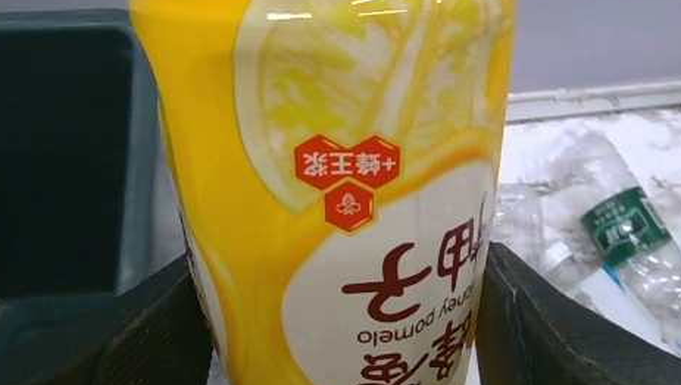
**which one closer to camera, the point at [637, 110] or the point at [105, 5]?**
the point at [105, 5]

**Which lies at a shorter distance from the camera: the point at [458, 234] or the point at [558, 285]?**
the point at [458, 234]

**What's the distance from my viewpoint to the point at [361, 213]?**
~9.5 cm

